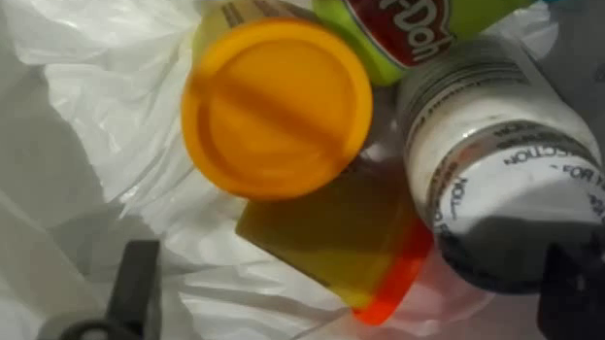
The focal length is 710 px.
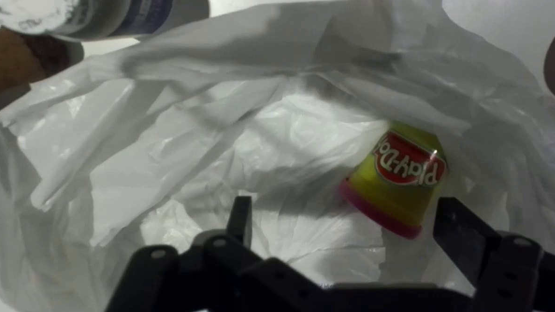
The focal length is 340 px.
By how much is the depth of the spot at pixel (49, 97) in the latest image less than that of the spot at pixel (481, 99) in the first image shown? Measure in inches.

1.3 inches

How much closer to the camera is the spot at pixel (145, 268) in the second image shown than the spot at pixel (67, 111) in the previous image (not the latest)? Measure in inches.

5.8 inches

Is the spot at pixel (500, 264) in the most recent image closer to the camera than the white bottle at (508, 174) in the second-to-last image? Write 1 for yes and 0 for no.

1

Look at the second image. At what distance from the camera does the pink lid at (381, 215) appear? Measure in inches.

roughly 6.9 inches

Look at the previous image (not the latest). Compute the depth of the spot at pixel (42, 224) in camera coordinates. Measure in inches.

roughly 10.0 inches

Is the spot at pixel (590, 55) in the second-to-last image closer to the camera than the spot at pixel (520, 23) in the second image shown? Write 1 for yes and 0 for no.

0

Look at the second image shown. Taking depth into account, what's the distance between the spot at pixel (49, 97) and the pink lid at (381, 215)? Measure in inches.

roughly 6.5 inches

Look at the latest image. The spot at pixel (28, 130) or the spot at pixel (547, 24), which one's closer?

the spot at pixel (28, 130)

